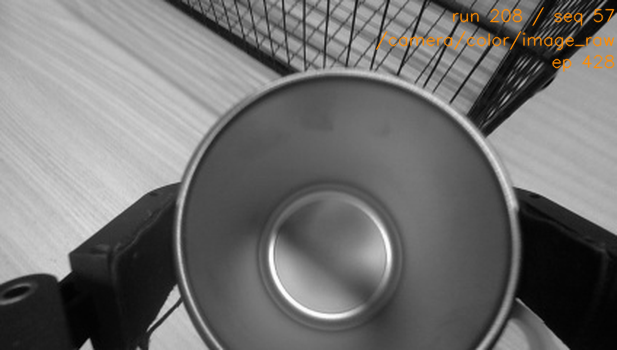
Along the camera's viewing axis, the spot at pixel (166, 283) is 7.6 cm out.
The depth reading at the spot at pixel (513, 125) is 20.0 cm.
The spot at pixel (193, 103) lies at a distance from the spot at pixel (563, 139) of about 23.9 cm.
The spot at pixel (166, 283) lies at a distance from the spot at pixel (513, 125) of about 21.4 cm.
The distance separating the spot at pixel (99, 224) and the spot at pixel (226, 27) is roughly 15.6 cm.
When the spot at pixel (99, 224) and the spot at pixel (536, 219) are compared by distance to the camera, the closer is the spot at pixel (536, 219).
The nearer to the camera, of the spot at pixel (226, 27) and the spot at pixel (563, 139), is the spot at pixel (563, 139).
